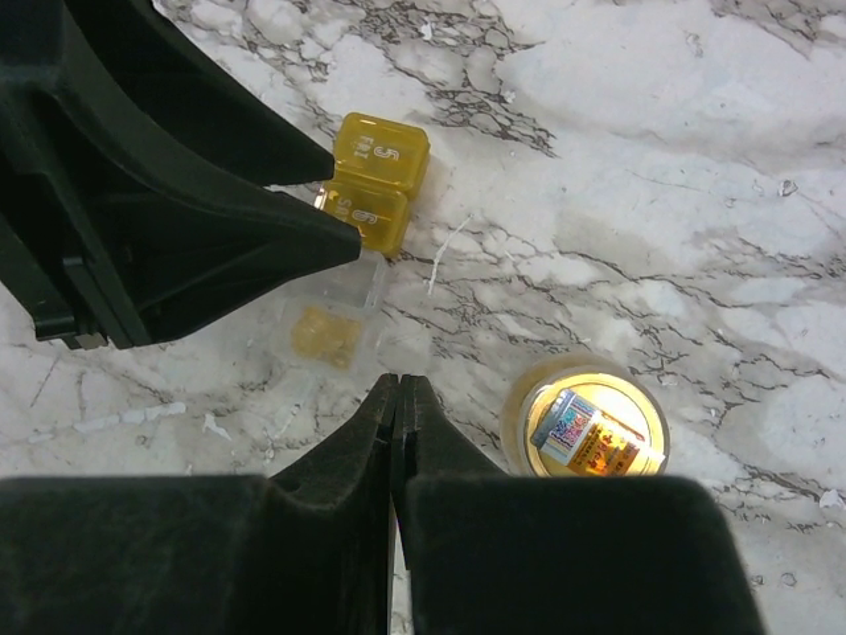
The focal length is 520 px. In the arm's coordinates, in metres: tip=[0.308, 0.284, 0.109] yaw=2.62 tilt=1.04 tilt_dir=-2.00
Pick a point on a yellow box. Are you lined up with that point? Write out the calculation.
Yellow box: pixel (384, 152)
Spot straight below the gripper: (438, 390)
Error right in the picture ≈ -0.020 m
Error up in the picture ≈ 0.103 m
Picture right, in the arm's axes = (cos(yaw), sin(yaw)) = (cos(2.62), sin(2.62)) = (-0.867, 0.498)
Picture up, in the arm's axes = (-sin(yaw), cos(yaw)) = (-0.498, -0.867)
Move = error right * picture right + error up * picture up = -0.020 * (-0.867, 0.498) + 0.103 * (-0.498, -0.867) = (-0.034, -0.099) m
Target = tip + move = (0.308, 0.284) + (-0.034, -0.099) = (0.274, 0.185) m
Length of the move = sqrt((-0.034)^2 + (-0.099)^2) = 0.105 m
Lined up (within 0.02 m)? 0.105 >= 0.02, so no
